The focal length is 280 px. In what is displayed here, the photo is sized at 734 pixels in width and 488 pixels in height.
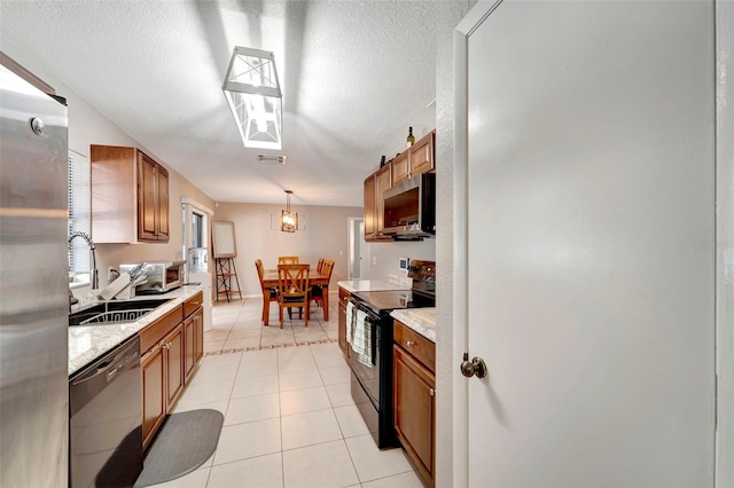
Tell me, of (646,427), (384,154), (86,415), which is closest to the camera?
(646,427)

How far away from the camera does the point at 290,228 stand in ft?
17.7

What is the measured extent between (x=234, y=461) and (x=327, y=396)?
844mm

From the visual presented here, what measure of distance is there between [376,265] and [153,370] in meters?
2.59

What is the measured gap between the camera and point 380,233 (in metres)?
2.69

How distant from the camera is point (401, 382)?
1607 millimetres

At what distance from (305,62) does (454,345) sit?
1740 mm

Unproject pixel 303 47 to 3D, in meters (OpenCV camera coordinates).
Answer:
(-0.35, -1.09, 1.56)

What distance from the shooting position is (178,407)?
2211 millimetres

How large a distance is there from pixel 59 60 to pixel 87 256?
52.7 inches

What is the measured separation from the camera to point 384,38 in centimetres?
149

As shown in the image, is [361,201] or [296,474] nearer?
[296,474]

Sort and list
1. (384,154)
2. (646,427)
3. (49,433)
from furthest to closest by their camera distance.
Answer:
1. (384,154)
2. (49,433)
3. (646,427)

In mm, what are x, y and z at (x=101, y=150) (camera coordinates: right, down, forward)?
(-2018, -710, 2143)

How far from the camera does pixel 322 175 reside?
14.2ft

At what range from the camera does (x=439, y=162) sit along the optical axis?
1164 mm

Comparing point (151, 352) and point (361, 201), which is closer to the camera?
point (151, 352)

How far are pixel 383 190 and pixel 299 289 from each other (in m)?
2.49

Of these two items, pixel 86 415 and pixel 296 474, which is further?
pixel 296 474

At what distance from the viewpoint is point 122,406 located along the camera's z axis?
130cm

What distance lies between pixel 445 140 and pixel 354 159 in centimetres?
254

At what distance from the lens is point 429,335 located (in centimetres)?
132

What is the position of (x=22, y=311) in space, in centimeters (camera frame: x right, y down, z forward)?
(-71, 14, 58)
